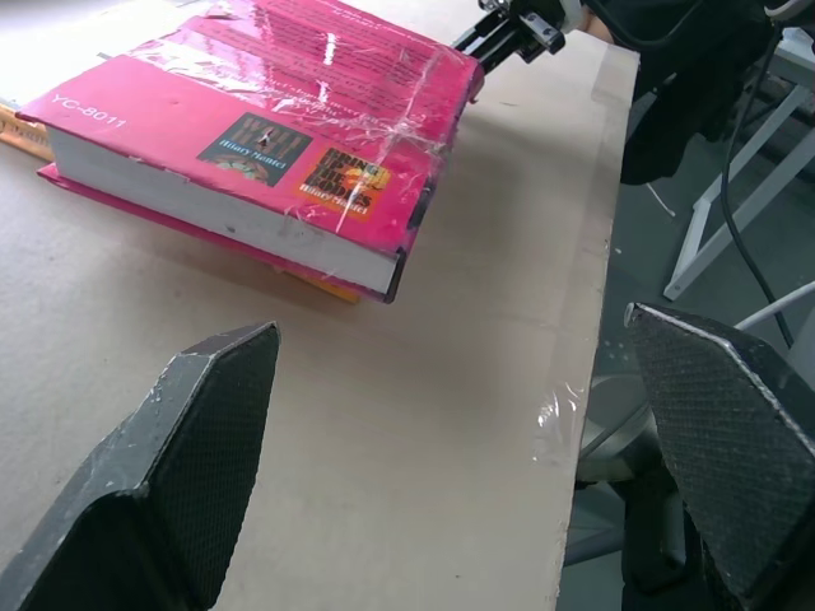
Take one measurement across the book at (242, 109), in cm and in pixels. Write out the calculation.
True size ≈ 16.3 cm
Edges: (108, 60), (436, 180)
Size in the image = √((436 - 108)² + (180 - 60)²) = 349 px
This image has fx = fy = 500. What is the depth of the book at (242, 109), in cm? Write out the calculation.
Depth = focal length × true size / size in the image = 500 × 16.3 / 349 = 23.4 cm
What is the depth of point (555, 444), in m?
0.215
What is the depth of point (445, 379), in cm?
22.6
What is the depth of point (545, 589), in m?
0.173
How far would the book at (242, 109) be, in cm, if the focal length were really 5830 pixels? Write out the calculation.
Depth = focal length × true size / size in the image = 5830 × 16.3 / 349 = 272.3 cm
